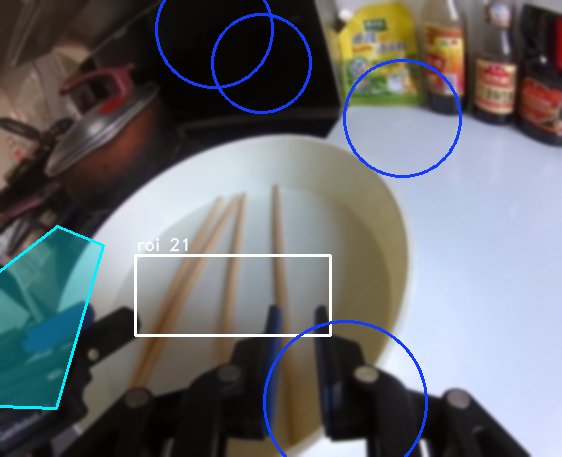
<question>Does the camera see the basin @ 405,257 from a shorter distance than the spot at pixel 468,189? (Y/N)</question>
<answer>Y</answer>
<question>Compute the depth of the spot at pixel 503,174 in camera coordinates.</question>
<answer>It's 26.3 cm away.</answer>
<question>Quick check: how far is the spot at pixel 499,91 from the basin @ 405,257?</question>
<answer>Close to 33.9 cm.</answer>
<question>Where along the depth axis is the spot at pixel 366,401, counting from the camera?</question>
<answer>About 6.7 cm from the camera.</answer>
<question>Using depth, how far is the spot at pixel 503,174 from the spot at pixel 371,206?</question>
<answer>About 19.4 cm, straight-line.</answer>
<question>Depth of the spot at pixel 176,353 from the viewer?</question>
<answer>About 20.6 cm.</answer>
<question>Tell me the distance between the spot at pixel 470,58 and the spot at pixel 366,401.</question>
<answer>About 45.4 cm, straight-line.</answer>
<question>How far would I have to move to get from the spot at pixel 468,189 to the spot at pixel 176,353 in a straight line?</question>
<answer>~31.6 cm</answer>
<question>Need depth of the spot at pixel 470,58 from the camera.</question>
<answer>Approximately 30.9 cm.</answer>
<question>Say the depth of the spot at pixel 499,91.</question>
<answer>That's 28.9 cm.</answer>
